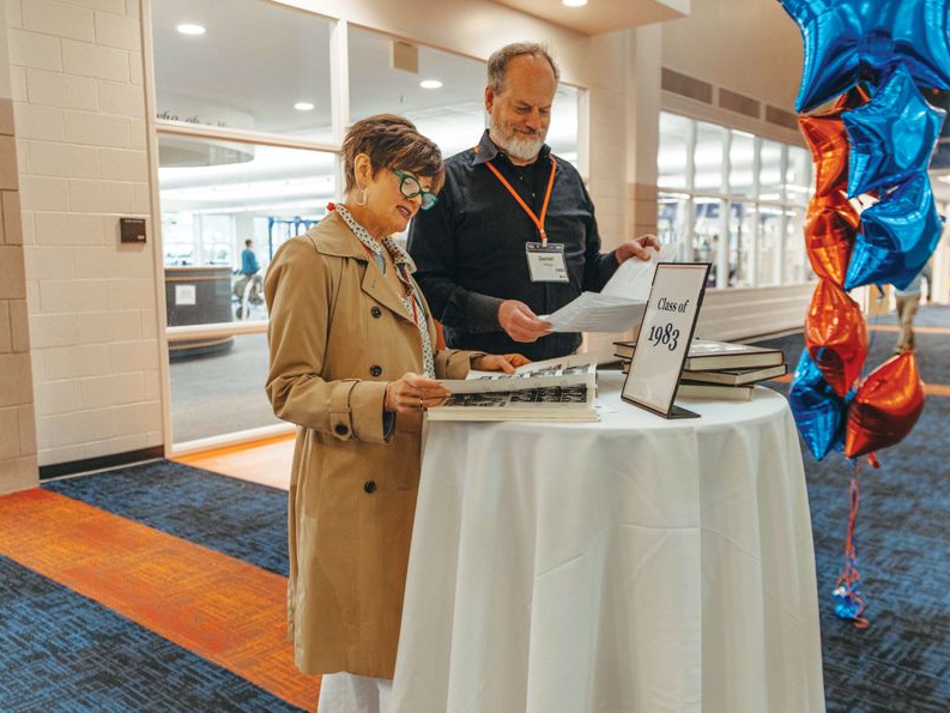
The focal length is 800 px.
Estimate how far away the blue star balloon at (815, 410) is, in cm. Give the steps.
Opposite edges: (806, 348), (822, 459)
True size ≈ 37.3 cm
Apparent size = √((822 − 806)² + (459 − 348)²) = 112 px
Depth = focal length × true size / apparent size = 800 × 37.3 / 112 = 266.4 cm
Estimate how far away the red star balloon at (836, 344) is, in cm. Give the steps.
Opposite edges: (836, 285), (836, 394)
True size ≈ 34.8 cm
Apparent size = 394 − 285 = 109 px
Depth = focal length × true size / apparent size = 800 × 34.8 / 109 = 255.4 cm
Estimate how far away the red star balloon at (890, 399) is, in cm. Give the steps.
Opposite edges: (916, 359), (847, 458)
True size ≈ 38.0 cm
Apparent size = √((916 − 847)² + (458 − 359)²) = 121 px
Depth = focal length × true size / apparent size = 800 × 38.0 / 121 = 251.2 cm
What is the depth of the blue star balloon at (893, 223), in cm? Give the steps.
Opposite edges: (907, 174), (907, 286)
True size ≈ 32.4 cm
Apparent size = 286 − 174 = 112 px
Depth = focal length × true size / apparent size = 800 × 32.4 / 112 = 231.4 cm
